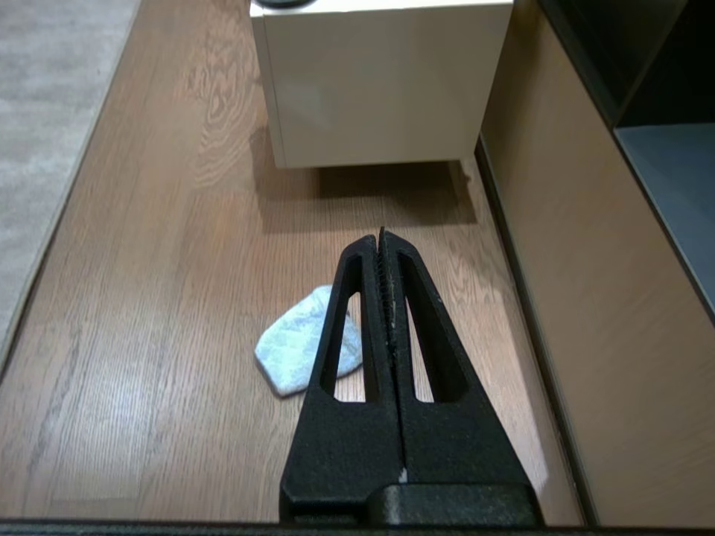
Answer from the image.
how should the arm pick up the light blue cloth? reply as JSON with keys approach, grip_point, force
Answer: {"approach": "open the jaws and come down from above", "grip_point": "pinch a raised fold or edge of the fabric", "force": "light to moderate, it's soft"}
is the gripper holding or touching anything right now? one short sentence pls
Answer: The gripper's jaws are closed and don't appear to be holding anything.
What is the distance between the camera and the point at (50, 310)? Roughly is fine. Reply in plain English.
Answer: From the viewpoint of this photo, the point at (50, 310) is 84 cm away.
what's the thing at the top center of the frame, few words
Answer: white box-like cabinet or unit
